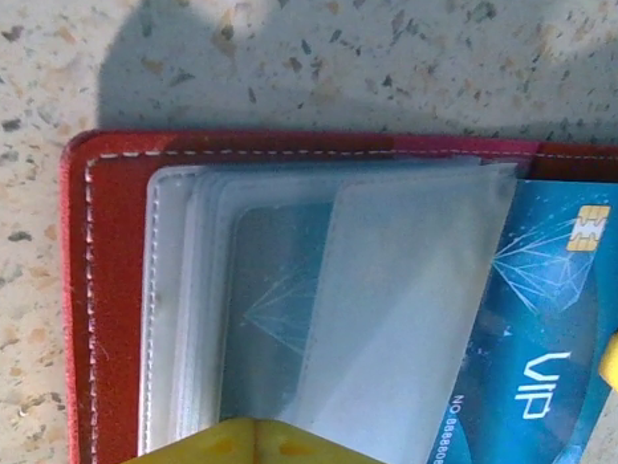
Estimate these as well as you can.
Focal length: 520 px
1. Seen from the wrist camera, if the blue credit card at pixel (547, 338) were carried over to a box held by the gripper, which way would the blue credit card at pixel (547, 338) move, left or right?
left
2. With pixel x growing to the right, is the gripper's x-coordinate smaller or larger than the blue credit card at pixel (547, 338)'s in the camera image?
smaller
